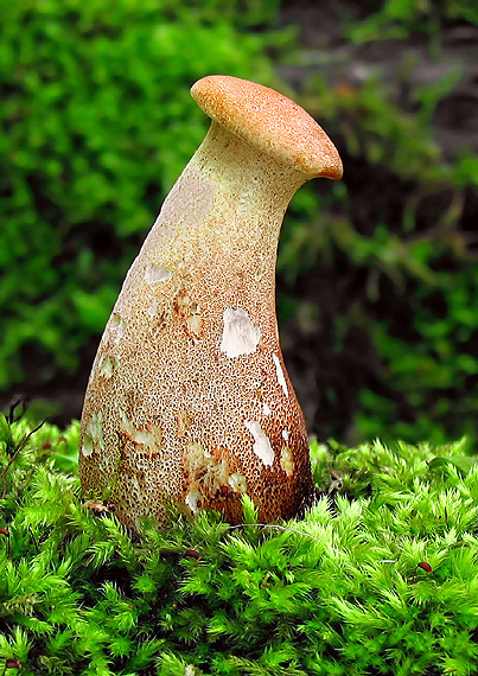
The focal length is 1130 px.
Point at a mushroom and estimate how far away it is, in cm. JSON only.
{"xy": [208, 329], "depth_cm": 23.4}
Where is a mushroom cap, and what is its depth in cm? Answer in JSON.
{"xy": [269, 123], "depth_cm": 22.4}
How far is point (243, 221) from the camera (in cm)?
23.4
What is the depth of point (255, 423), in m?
0.237
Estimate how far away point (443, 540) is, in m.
0.230
